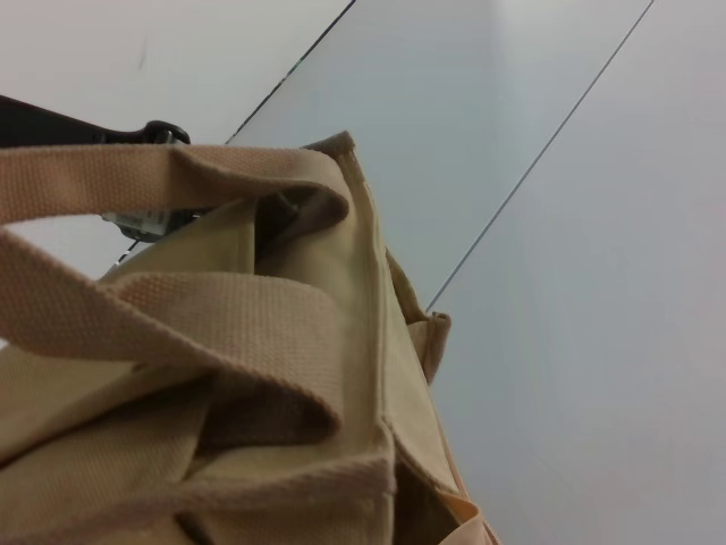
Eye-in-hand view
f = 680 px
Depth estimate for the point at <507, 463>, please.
Its depth is about 62.9 cm.

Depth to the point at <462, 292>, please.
Somewhere near 72.7 cm.

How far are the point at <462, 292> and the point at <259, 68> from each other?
They're about 43.3 cm apart.

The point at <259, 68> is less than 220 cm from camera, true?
Yep

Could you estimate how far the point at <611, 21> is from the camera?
Looks like 86.3 cm.

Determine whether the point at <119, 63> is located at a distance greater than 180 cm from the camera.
Nope

